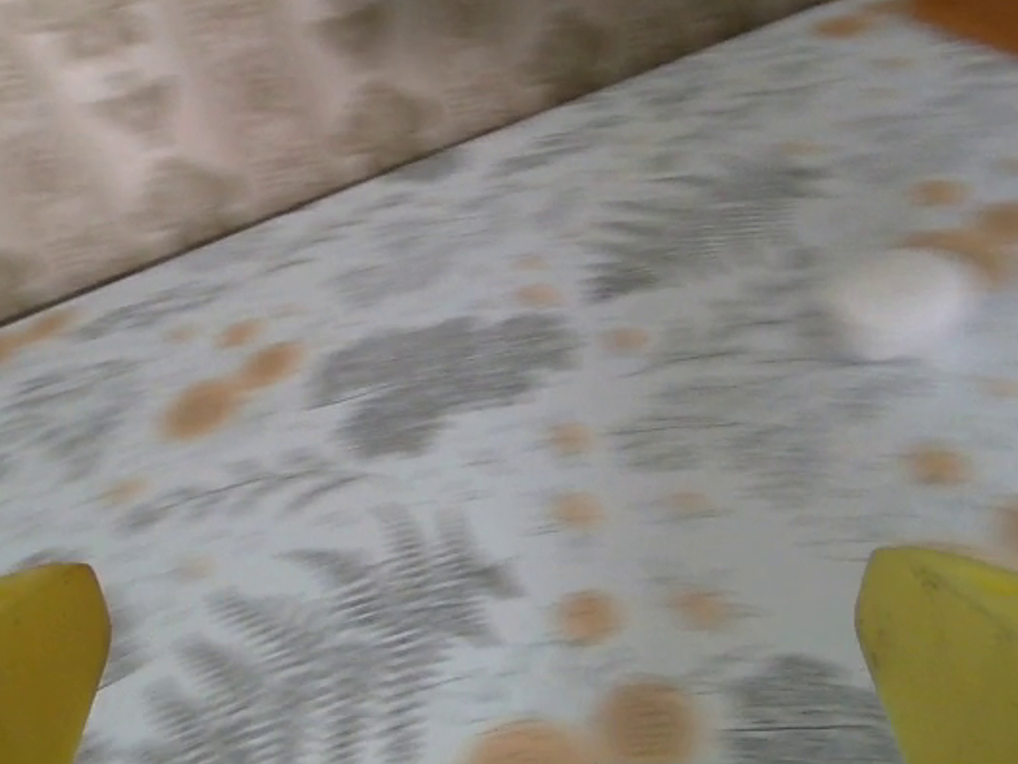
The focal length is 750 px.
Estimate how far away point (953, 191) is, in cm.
37.9
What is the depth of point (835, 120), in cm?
45.1
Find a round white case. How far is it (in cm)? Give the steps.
Pixel: (899, 300)
Edges: (845, 341), (955, 260)
Size in pixels = sqrt((955 - 845)^2 + (341 - 260)^2) = 137 px
True size: about 5.8 cm
Depth = focal length * true size / size in pixels = 750 * 5.8 / 137 = 31.8 cm
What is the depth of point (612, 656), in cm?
24.7
